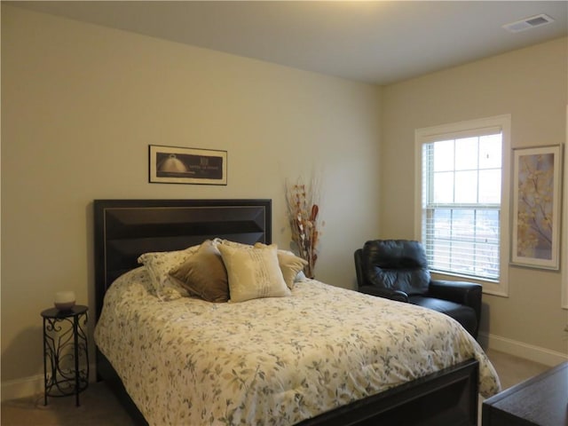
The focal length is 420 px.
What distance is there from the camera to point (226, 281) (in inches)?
113

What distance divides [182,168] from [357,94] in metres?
2.32

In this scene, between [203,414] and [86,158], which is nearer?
[203,414]

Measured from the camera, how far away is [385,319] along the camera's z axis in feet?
7.70

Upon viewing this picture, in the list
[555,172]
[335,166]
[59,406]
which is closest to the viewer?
[59,406]

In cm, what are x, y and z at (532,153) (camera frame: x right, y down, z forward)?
(219, -52, 368)

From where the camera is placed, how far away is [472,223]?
13.9ft

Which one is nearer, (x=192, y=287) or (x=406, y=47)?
(x=192, y=287)

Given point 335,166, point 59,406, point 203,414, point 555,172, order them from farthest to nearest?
1. point 335,166
2. point 555,172
3. point 59,406
4. point 203,414

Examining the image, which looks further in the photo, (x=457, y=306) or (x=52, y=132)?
(x=457, y=306)

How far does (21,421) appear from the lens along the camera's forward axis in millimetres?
2672

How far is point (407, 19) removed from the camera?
3.16 meters

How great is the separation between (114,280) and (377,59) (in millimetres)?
3102

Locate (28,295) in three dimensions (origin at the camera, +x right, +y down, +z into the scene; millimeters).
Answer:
(-1848, 595, 3025)

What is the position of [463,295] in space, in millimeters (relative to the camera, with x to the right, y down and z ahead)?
(1630, 744, 3787)

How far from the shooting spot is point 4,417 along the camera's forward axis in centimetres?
272

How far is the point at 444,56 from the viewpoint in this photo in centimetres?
396

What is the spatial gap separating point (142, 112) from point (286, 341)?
235cm

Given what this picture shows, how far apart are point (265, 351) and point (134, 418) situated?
45.4 inches

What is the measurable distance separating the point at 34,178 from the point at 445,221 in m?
3.87

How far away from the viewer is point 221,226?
147 inches

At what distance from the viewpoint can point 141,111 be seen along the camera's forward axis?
11.3 ft

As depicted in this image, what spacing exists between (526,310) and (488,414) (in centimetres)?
293
